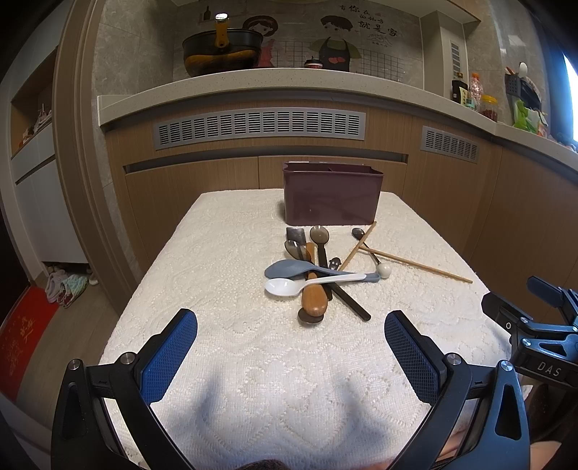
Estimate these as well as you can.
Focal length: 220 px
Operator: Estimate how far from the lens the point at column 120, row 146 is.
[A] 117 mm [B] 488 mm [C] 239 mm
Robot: [B]
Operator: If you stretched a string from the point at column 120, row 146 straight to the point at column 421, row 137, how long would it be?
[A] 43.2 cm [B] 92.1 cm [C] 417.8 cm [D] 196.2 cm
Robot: [B]
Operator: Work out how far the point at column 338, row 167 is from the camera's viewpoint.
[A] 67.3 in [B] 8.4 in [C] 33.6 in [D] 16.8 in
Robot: [D]
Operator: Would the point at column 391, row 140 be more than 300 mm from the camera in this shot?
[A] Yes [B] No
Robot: [A]
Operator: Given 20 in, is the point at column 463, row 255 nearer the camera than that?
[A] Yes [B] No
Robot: [B]
